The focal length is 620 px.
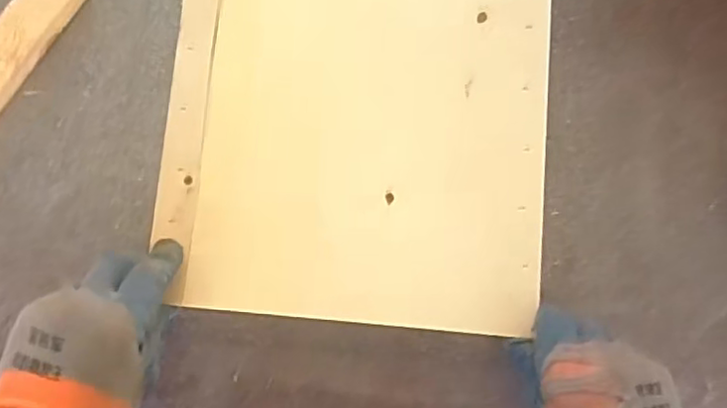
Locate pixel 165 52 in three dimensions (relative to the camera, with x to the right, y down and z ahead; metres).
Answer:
(-0.158, -0.121, 0.483)

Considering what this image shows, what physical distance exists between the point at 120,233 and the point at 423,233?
0.232 metres

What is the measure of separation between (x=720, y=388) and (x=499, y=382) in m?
0.176

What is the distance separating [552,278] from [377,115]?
0.614ft

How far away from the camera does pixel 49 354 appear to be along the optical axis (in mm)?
363

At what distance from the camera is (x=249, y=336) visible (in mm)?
480

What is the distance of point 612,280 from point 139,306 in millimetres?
354

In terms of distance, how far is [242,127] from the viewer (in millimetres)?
470

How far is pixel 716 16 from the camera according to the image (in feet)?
1.754

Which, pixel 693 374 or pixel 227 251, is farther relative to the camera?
pixel 693 374

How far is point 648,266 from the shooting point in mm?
504

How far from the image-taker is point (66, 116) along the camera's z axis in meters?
0.477

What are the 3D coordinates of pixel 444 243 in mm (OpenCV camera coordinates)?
(61, 29, 479)

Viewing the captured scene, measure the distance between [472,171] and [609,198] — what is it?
11.9 centimetres

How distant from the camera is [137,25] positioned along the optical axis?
48.4cm

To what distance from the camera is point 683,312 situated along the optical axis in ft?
1.659

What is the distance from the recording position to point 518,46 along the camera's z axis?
48.8 cm

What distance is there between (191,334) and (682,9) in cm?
48.8

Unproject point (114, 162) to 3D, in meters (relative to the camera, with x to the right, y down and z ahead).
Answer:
(-0.194, -0.032, 0.476)
